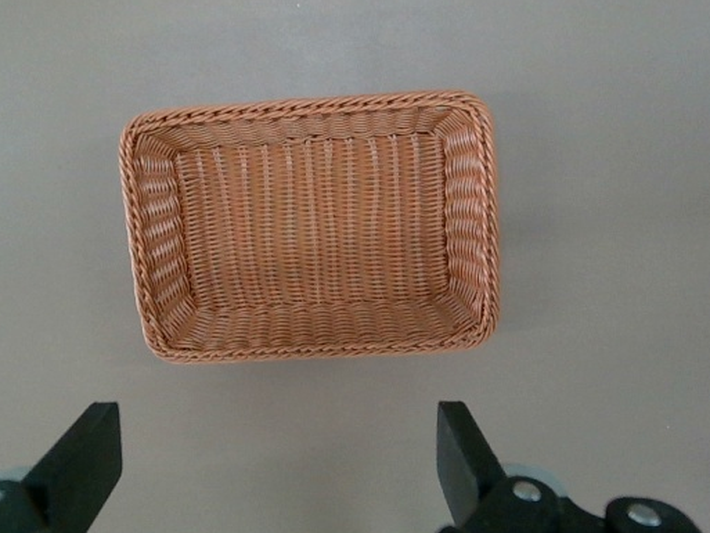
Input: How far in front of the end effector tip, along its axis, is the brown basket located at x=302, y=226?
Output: 39.4 cm
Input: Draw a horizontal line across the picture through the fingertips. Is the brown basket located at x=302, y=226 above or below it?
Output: above
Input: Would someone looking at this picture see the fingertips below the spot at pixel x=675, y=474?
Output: no
